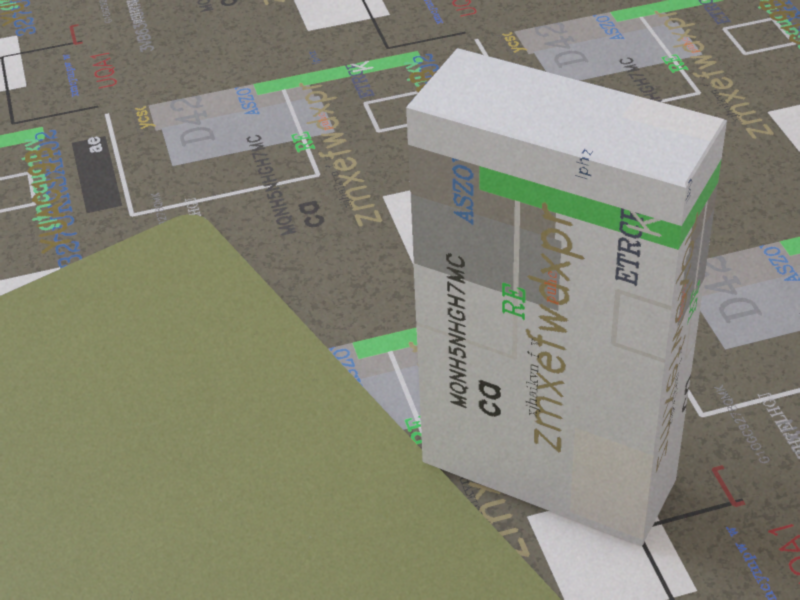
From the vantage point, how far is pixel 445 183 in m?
0.475

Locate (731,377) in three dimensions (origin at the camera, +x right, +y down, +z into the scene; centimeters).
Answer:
(13.9, 3.3, 61.2)

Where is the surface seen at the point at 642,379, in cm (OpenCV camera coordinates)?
(8.1, 2.7, 48.9)

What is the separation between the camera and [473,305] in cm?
50.7

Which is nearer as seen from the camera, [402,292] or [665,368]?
[665,368]

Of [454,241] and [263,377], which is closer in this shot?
[454,241]

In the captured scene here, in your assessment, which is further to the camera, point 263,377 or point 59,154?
point 59,154

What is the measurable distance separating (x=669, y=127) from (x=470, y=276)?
0.294ft

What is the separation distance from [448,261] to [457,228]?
1.7 centimetres

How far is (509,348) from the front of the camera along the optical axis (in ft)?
1.679

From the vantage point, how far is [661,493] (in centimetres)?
55.0

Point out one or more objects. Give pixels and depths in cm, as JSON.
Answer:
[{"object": "box", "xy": [558, 284], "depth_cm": 47.9}]

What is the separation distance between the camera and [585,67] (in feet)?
2.550

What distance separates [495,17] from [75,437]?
357 millimetres

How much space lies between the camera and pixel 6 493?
22.83 inches

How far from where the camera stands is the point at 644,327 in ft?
1.551

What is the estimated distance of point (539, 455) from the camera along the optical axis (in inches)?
21.36

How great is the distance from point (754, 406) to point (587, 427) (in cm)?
11.3
